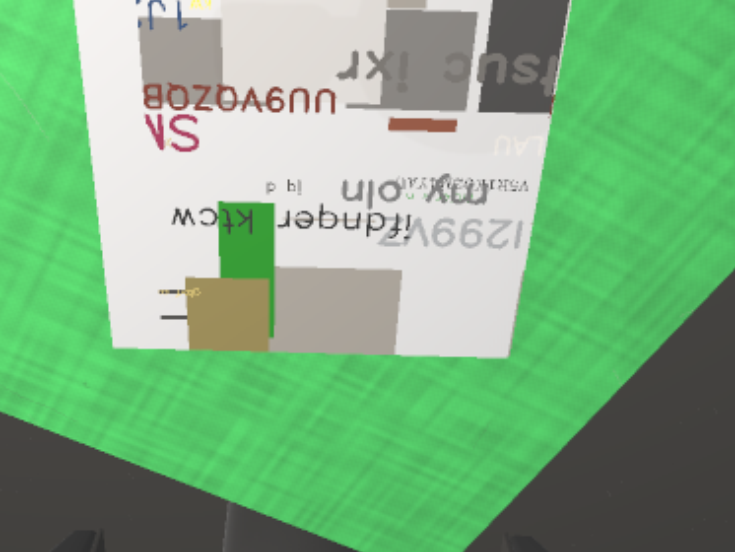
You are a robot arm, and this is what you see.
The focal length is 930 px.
The estimated depth of the book seen at (322, 48) from the camera is 28.0 cm.
The scene depth at point (617, 146) is 32.0 cm.
The 3D distance between point (75, 60) and point (152, 99) comes to 3.1 cm.
Seen from the camera, point (326, 223) lies at a depth of 31.5 cm.
In this image, the depth of point (103, 229) is roughly 31.2 cm.
The range from the camera to point (152, 99) is 28.7 cm.
The distance between the lens and point (75, 60) is 29.4 cm.
The actual distance between point (617, 146) and the book seen at (322, 48) is close to 10.9 cm.
